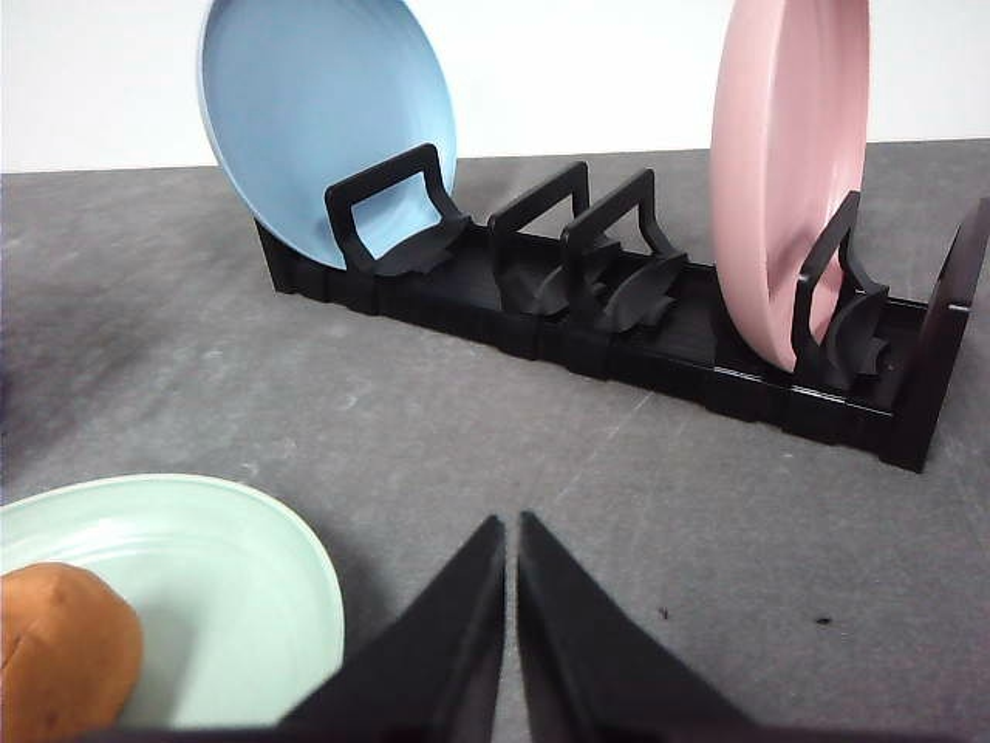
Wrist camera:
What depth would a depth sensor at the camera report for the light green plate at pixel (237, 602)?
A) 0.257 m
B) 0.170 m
A)
